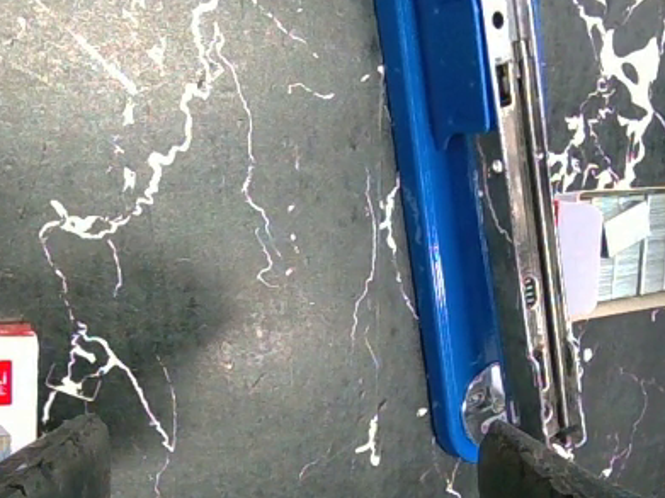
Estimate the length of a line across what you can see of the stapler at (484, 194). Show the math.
Physical span ≈ 4.0 cm
Opposite edges: (403, 201), (552, 189)
Span in the image = sqrt((552 - 403)^2 + (201 - 189)^2) = 149 px
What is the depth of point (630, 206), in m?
0.24
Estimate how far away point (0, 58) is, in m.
0.15
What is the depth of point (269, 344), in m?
0.20
